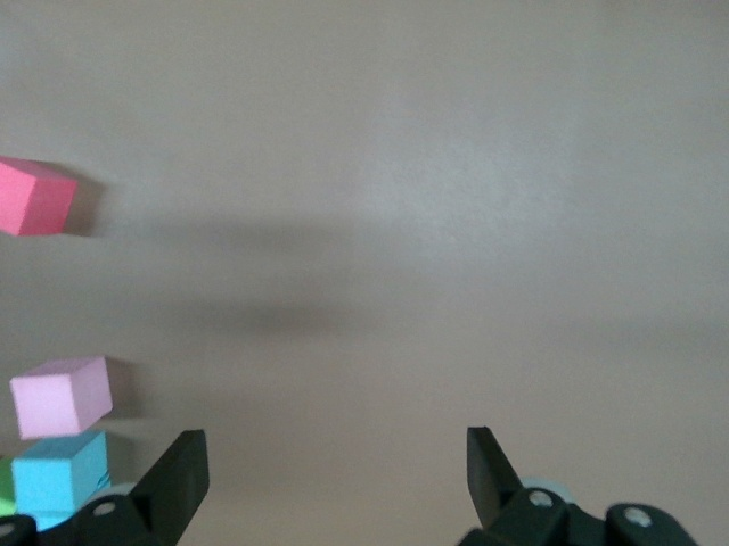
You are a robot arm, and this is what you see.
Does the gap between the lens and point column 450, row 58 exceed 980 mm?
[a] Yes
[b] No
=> [b]
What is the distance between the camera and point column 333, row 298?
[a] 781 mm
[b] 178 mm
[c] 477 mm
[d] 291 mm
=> [c]
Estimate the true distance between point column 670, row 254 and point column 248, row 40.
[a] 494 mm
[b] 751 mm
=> [a]
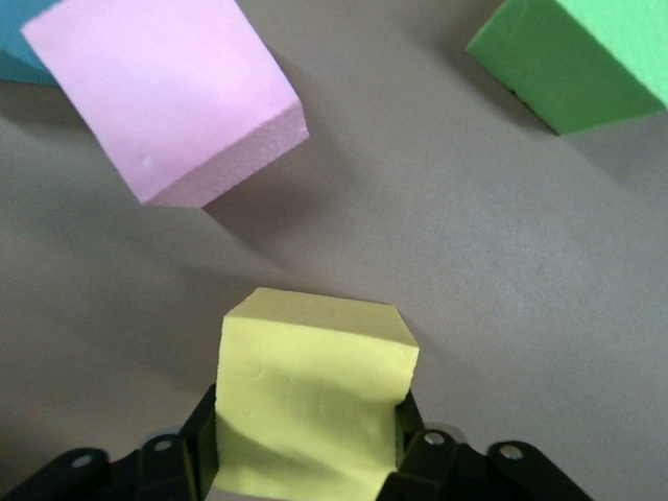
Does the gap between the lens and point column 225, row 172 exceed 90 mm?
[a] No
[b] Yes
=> [b]
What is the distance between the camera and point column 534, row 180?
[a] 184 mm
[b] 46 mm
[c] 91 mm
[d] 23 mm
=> [a]
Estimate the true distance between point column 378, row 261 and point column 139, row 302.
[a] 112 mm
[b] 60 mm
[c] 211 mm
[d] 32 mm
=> [a]
